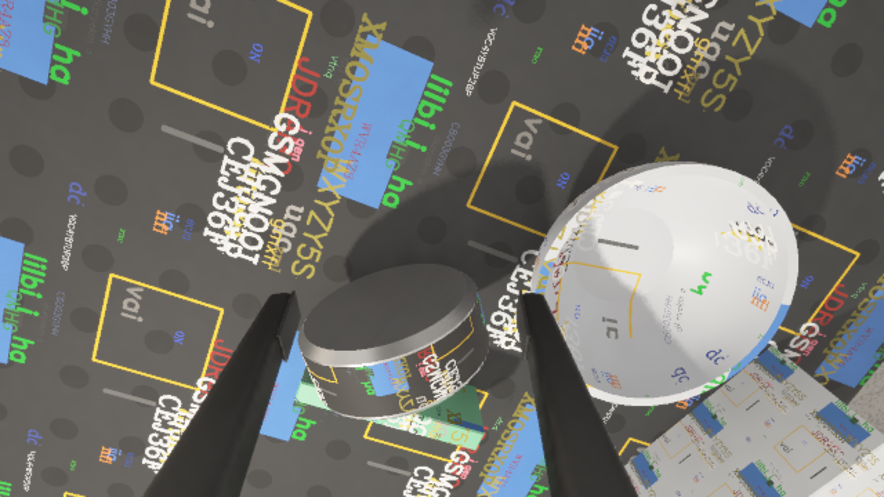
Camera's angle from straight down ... 21°
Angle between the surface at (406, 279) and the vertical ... 0°
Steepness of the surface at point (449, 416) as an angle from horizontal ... 89°
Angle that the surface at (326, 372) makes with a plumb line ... 53°
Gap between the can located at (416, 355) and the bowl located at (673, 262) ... 0.02 meters
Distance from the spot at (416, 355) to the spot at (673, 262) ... 0.16 meters
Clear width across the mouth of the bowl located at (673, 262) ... 0.11 meters
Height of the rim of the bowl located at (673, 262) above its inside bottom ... 0.05 meters
